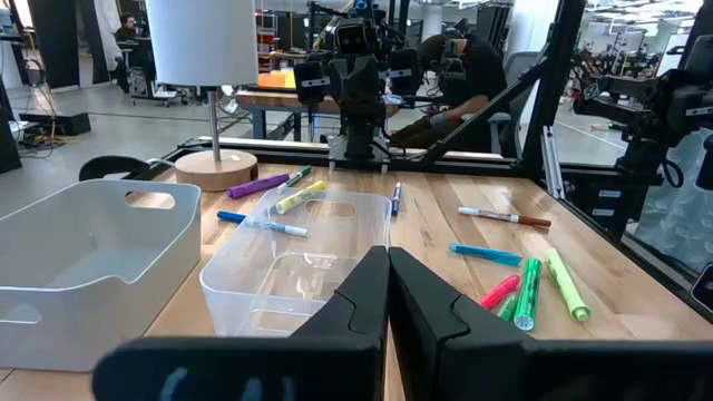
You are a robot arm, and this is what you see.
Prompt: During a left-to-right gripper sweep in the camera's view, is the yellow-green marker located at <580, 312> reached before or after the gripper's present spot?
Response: After

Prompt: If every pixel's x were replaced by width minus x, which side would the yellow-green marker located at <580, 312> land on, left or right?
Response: Left

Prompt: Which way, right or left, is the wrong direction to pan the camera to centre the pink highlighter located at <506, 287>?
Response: Left

